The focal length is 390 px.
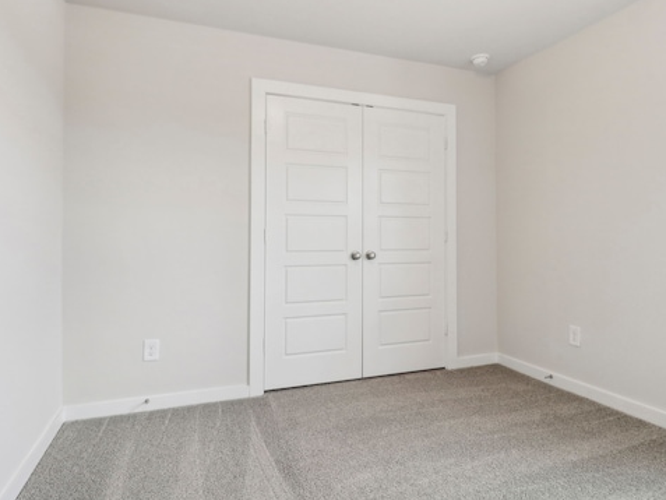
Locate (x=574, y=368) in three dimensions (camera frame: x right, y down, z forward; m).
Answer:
(1.64, 0.80, 2.61)

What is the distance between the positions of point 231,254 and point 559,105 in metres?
2.51

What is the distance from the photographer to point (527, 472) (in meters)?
1.73

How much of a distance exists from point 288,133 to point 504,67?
1.89 metres

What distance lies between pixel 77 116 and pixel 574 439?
3285 mm

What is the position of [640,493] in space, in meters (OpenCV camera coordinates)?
(1.25, 0.99, 1.57)

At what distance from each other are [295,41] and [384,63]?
2.29 feet

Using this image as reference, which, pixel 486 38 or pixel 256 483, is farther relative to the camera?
pixel 486 38

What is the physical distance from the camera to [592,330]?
2.48 m

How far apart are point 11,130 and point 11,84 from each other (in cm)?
19

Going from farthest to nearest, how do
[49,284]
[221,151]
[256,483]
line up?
1. [221,151]
2. [49,284]
3. [256,483]

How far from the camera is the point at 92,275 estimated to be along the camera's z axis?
2.40m

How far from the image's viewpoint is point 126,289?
2.46 meters

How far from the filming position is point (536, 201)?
2876 mm

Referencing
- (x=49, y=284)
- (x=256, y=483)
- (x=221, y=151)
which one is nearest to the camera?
(x=256, y=483)

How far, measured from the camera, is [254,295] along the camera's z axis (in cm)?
266

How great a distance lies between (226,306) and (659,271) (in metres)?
2.58

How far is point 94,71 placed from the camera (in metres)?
2.38

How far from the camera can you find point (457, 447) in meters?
1.96

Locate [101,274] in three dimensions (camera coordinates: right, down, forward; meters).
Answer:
(-1.37, 0.14, 2.41)

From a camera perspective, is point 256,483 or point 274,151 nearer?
point 256,483

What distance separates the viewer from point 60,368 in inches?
91.9
